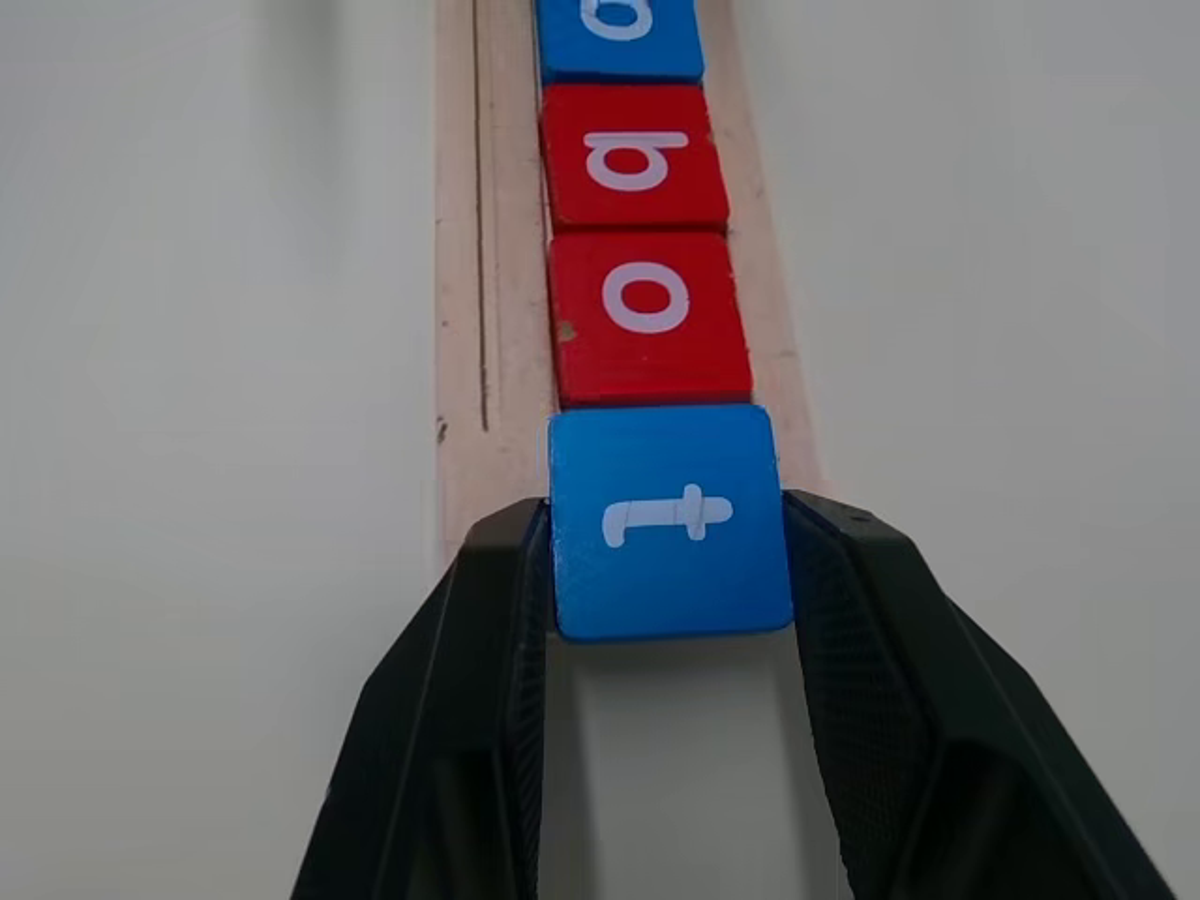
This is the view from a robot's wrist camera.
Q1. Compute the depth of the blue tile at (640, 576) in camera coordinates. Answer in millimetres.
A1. About 92 millimetres from the camera.

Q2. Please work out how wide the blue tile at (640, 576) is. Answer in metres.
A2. Maybe 0.030 metres.

